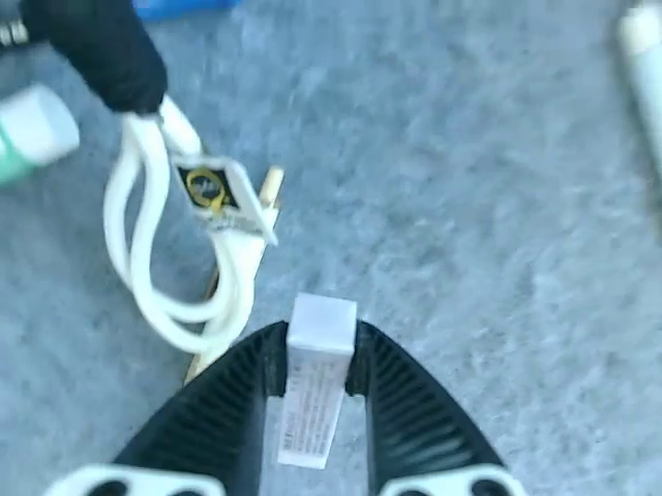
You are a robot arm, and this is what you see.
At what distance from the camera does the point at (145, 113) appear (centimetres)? 10.6
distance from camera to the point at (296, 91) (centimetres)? 16.3
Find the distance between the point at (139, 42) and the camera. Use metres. 0.094
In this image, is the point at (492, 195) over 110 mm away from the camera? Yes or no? yes
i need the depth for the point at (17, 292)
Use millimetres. 167
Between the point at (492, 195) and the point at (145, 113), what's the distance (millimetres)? 124
